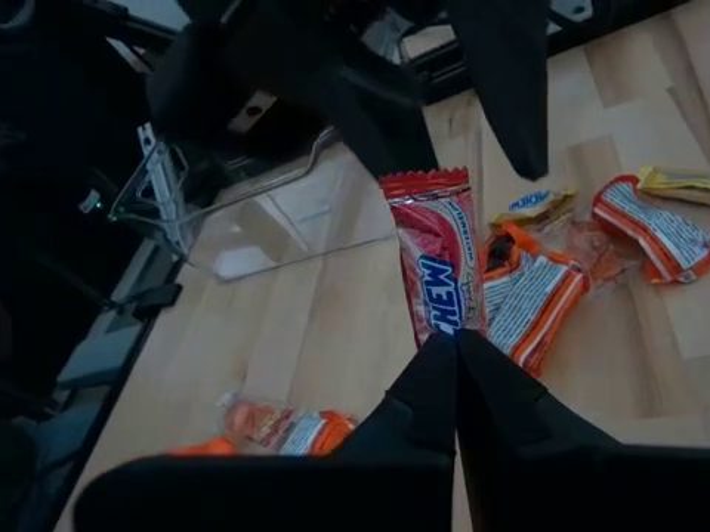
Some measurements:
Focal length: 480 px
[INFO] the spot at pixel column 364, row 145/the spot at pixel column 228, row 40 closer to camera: the spot at pixel column 364, row 145
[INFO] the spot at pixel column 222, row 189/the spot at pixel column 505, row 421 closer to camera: the spot at pixel column 505, row 421
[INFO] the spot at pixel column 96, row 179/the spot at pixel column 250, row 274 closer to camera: the spot at pixel column 250, row 274
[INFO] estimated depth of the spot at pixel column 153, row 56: 53.2 cm
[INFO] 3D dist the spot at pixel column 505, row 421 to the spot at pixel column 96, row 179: 77.2 cm
